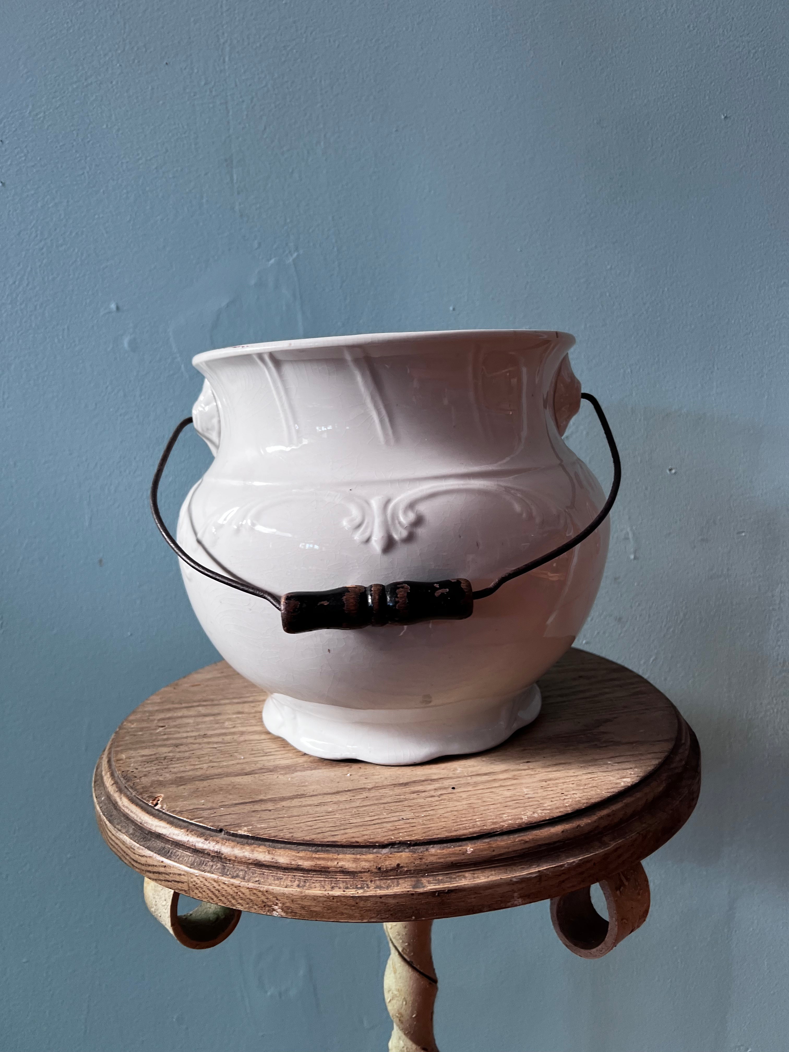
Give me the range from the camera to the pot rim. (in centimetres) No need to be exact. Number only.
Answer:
60
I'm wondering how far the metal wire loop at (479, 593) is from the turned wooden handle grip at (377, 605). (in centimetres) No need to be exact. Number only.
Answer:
6
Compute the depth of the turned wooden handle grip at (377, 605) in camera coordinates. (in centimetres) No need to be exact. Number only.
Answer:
58
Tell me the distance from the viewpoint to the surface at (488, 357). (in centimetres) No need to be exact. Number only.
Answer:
64
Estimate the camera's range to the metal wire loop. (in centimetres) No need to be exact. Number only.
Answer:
61
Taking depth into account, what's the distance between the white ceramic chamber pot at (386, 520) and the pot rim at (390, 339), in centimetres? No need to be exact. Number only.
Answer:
11
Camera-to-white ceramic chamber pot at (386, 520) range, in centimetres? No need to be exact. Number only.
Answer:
61
